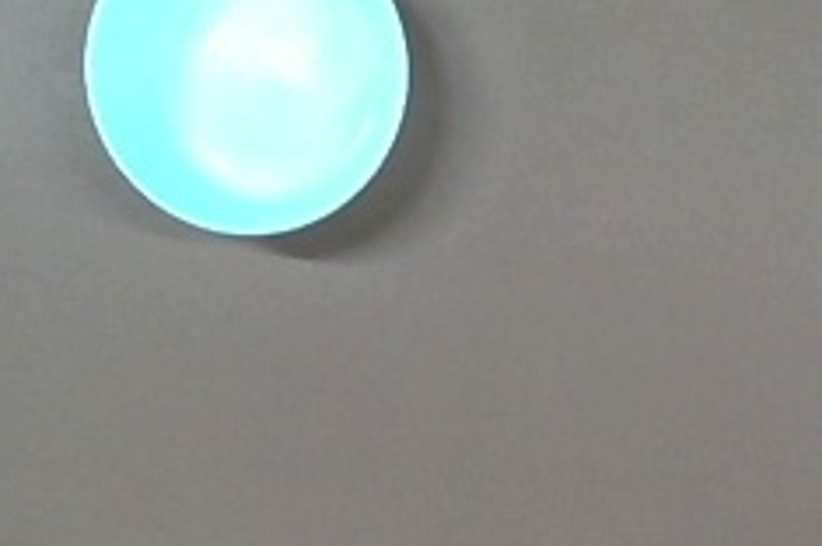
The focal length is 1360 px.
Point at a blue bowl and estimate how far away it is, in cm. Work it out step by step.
Pixel: (246, 36)
Opposite edges: (85, 68), (407, 68)
Size in the image = 407 - 85 = 322 px
Actual size: about 11.9 cm
Distance from the camera = focal length * actual size / size in the image = 1360 * 11.9 / 322 = 50.3 cm
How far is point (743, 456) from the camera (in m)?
0.556
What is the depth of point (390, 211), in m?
0.547
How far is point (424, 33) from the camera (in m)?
0.536
